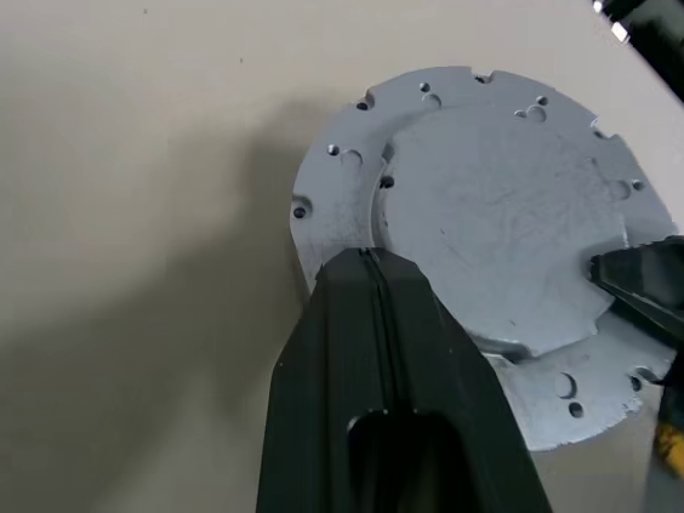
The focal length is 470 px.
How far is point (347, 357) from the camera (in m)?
0.06
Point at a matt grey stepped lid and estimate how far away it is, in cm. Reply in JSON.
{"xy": [503, 211], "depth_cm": 11.2}
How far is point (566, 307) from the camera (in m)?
0.10
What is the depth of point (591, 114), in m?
0.14
